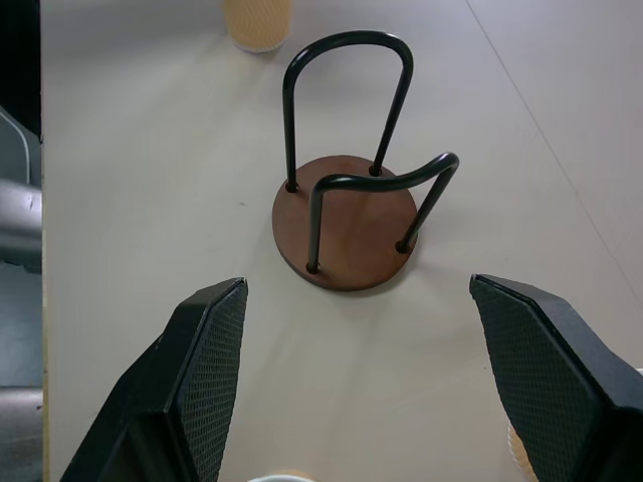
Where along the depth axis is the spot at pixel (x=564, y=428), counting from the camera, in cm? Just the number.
6.6
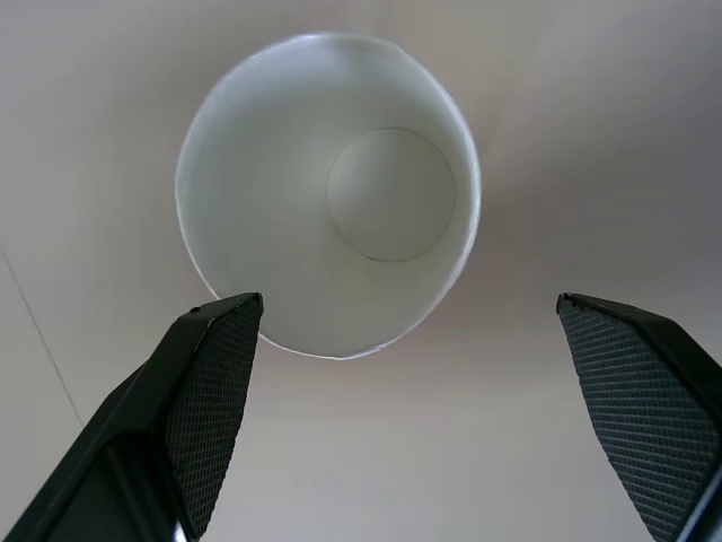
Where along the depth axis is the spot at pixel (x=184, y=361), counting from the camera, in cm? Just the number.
6.5
